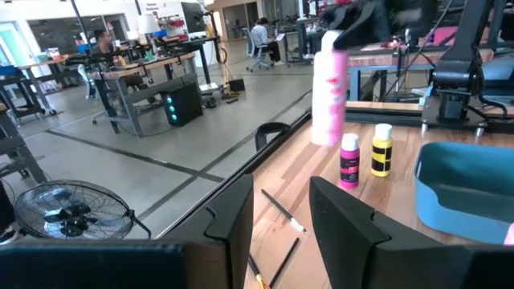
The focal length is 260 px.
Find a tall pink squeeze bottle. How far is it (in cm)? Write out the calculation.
Location: (331, 59)
Opposite edges: (326, 146), (332, 31)
Apparent size = √((332 − 326)² + (146 − 31)²) = 115 px
Actual size ≈ 16.6 cm
Distance = focal length × actual size / apparent size = 260 × 16.6 / 115 = 37.5 cm
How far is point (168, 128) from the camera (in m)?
3.508
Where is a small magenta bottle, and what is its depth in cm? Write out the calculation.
Location: (350, 152)
Opposite edges: (349, 133), (349, 188)
Apparent size = 188 − 133 = 55 px
Actual size ≈ 10.3 cm
Distance = focal length × actual size / apparent size = 260 × 10.3 / 55 = 48.7 cm
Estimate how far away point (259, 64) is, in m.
5.856
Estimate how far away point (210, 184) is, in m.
2.135
